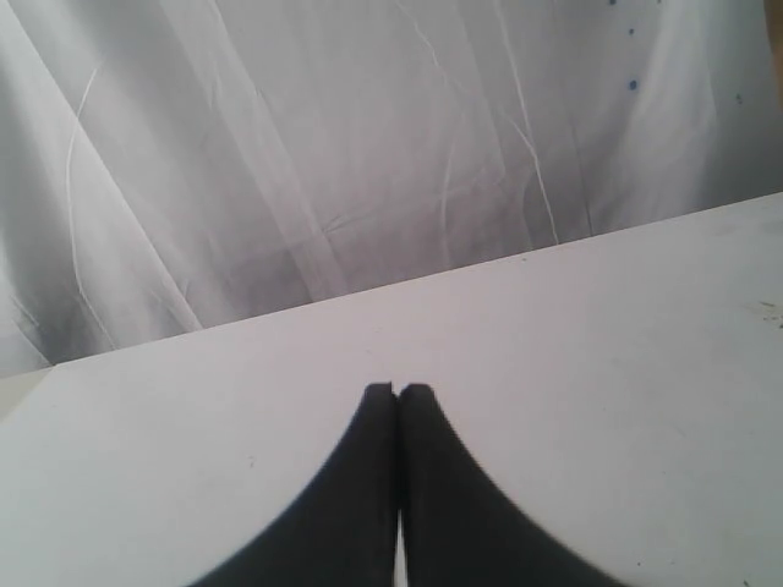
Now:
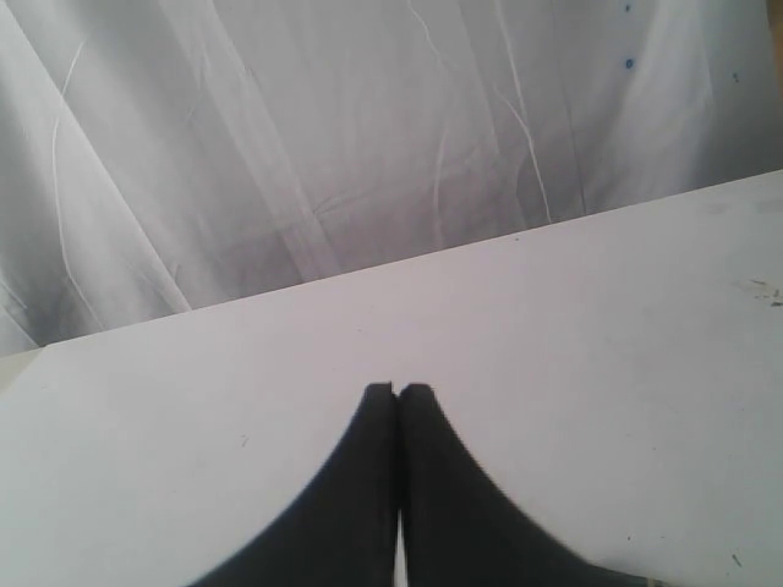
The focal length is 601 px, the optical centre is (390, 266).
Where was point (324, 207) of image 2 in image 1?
[333, 225]
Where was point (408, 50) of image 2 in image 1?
[415, 73]
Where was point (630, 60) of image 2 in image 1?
[634, 81]
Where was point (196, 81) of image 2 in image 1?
[208, 103]
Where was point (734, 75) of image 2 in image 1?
[739, 96]
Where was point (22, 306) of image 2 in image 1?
[34, 323]
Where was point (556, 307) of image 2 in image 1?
[563, 327]
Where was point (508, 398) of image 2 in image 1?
[515, 418]
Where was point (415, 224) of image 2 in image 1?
[422, 242]
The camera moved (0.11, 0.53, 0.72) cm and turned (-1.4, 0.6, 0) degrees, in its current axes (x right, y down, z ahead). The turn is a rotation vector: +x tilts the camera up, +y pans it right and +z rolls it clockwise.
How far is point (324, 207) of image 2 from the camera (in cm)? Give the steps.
Same point in image 1: (333, 225)
Lens distortion: small
With the camera's turn undone = (333, 225) rotated by (1.4, -0.6, 0) degrees = (327, 210)
Parallax in x = 327 − 324 = 3 px, too small to triangulate
Estimated depth ≈ 85.6 cm
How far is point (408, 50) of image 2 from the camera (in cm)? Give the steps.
Same point in image 1: (415, 73)
Lens distortion: small
With the camera's turn undone = (415, 73) rotated by (1.4, -0.6, 0) degrees = (409, 57)
Parallax in y = 57 − 50 = 7 px, too small to triangulate
Estimated depth ≈ 74.3 cm
